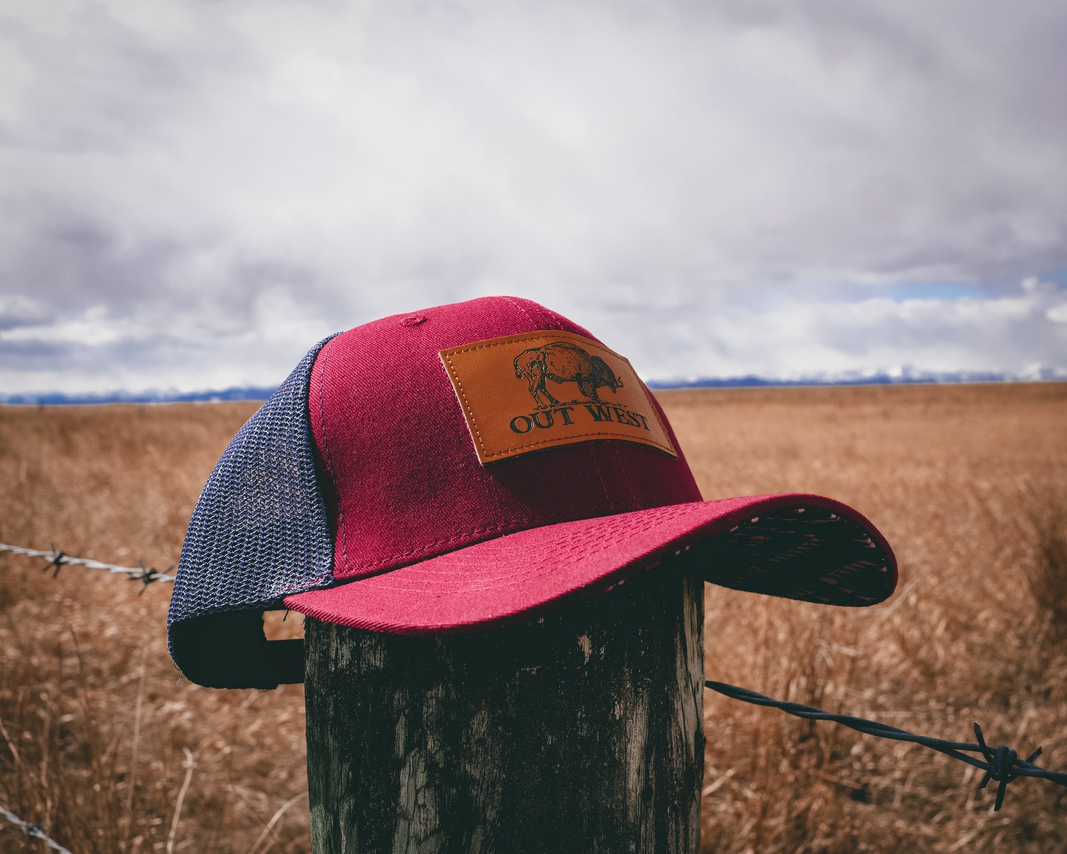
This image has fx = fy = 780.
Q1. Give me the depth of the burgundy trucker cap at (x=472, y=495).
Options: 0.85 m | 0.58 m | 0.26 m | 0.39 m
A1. 0.26 m

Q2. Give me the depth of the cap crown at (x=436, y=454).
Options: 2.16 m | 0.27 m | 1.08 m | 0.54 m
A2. 0.27 m

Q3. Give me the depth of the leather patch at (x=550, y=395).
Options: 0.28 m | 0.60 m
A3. 0.28 m

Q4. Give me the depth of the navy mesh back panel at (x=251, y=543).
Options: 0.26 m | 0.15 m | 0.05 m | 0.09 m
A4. 0.26 m

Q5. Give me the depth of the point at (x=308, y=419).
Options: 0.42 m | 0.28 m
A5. 0.28 m

